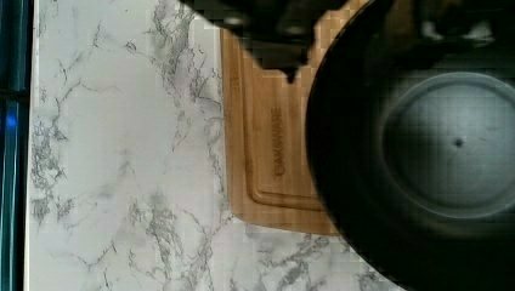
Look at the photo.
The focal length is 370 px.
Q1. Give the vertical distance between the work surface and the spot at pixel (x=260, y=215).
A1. 2.0cm

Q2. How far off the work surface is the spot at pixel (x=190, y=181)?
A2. 0.0cm

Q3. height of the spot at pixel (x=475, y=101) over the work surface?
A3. 1.7cm

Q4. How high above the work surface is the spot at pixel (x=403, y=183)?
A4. 1.8cm

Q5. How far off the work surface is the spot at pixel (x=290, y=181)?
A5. 2.0cm

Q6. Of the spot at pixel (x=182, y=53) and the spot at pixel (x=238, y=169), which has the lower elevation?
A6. the spot at pixel (x=182, y=53)

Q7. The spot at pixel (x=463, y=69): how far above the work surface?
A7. 2.2cm

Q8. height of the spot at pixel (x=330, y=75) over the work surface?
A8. 7.1cm

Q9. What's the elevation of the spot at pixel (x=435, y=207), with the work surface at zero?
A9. 1.8cm

